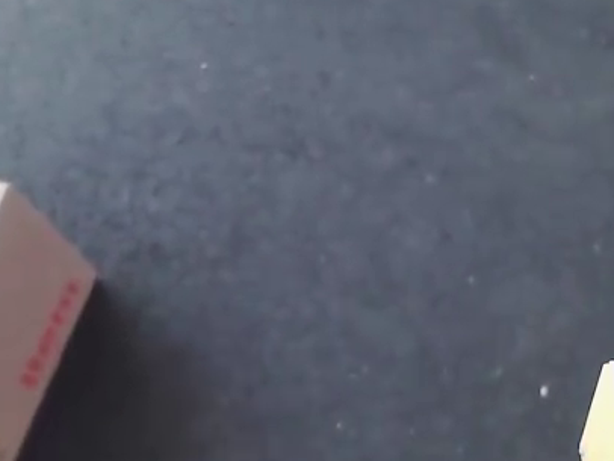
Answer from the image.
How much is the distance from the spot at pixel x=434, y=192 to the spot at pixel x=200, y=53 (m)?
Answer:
0.123 meters
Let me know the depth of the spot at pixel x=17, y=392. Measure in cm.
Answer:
28.6 centimeters
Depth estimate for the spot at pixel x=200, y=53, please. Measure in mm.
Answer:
364 millimeters
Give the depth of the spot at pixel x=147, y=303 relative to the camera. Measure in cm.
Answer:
32.0 centimeters
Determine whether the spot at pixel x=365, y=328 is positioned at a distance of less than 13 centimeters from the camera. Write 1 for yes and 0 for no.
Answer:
0
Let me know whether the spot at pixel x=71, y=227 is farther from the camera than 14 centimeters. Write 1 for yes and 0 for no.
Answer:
1
